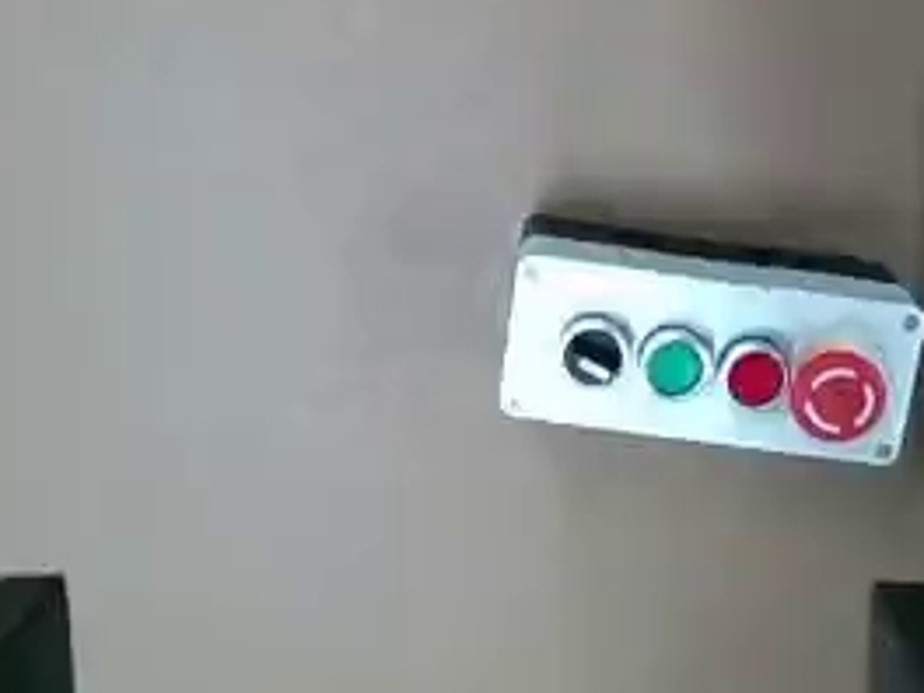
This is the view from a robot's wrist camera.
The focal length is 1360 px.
A tray lid slides in from the camera's right side. Which is hidden last: the red button @ column 838, row 386 or the green button @ column 673, row 362? the green button
Looking from the camera, on which side of the red button @ column 838, row 386 would you fail to find the green button @ column 673, row 362, right or left? right
